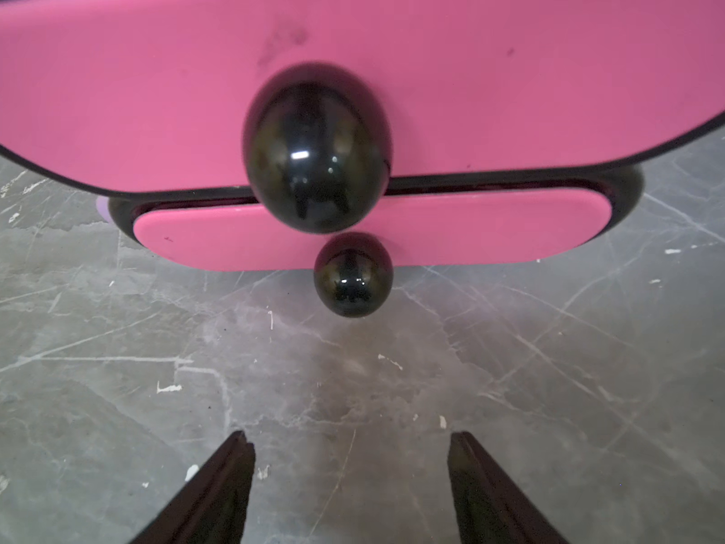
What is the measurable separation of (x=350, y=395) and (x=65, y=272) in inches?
7.01

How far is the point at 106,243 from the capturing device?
173 mm

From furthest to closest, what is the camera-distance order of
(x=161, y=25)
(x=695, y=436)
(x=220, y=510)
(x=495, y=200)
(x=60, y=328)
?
(x=60, y=328)
(x=695, y=436)
(x=495, y=200)
(x=220, y=510)
(x=161, y=25)

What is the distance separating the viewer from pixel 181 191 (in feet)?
0.309

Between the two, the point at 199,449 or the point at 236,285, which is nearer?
the point at 199,449

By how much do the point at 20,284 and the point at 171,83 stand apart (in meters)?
0.197

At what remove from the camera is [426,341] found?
0.142 metres

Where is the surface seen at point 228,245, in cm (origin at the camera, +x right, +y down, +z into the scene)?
(-5.4, -1.0, 12.1)

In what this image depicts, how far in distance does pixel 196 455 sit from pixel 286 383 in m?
0.048

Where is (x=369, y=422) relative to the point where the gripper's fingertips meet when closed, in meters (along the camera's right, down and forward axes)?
(0.008, 0.009, 0.037)

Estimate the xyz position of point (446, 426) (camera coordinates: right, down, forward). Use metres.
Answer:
(0.034, 0.060, 0.129)

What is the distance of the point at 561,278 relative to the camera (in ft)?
0.484

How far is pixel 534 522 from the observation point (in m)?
0.064

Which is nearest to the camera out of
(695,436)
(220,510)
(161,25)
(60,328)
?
(161,25)

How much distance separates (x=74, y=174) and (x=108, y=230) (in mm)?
113

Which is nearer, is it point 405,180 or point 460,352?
point 405,180

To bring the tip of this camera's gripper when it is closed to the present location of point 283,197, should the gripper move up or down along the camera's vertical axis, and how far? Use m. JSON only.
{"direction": "up", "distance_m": 0.064}

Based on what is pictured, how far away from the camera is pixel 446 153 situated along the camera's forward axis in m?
0.079

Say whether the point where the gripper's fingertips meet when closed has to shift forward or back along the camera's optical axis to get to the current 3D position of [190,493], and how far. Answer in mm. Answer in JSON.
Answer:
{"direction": "back", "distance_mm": 29}

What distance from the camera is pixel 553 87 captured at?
2.52 inches

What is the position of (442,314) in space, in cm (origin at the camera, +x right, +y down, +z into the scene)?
(3.7, 1.9, 14.5)

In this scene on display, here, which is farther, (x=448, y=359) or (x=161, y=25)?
(x=448, y=359)

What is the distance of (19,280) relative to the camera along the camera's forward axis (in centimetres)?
16.8

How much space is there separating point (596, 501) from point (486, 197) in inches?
4.46

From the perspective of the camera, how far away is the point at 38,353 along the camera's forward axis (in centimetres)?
15.2

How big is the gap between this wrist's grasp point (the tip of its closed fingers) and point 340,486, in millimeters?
42

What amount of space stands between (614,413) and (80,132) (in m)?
0.198
